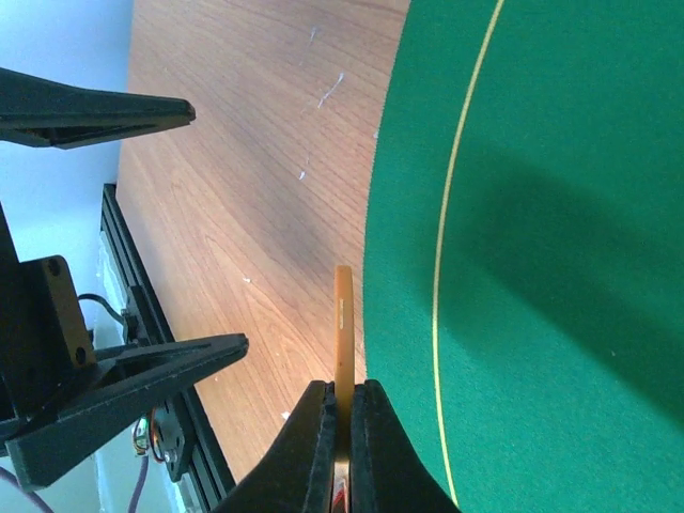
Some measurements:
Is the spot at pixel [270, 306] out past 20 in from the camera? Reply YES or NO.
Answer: NO
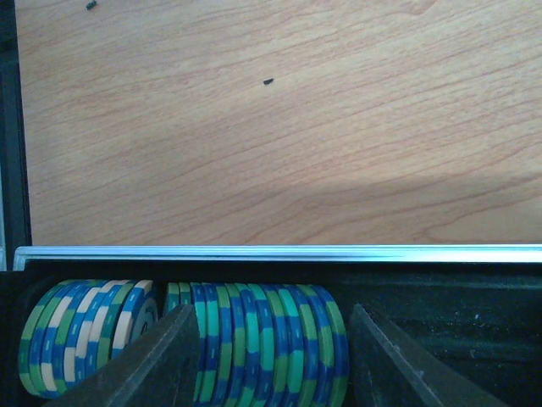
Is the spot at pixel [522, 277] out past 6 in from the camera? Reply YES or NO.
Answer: NO
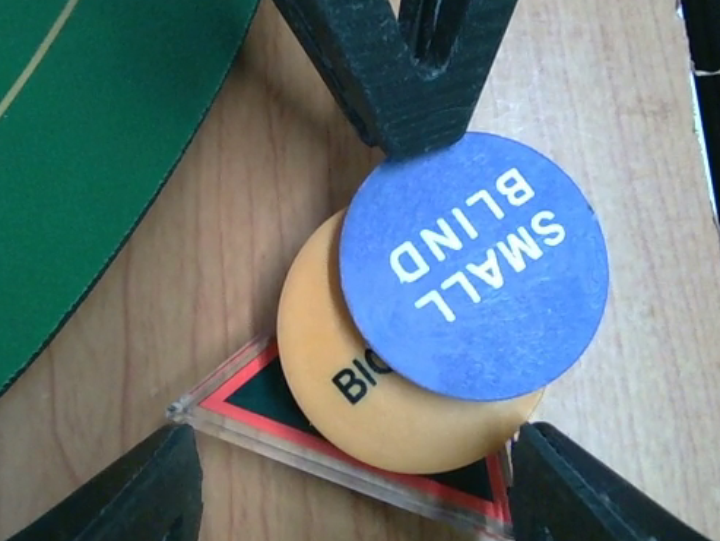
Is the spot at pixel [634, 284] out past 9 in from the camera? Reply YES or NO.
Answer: NO
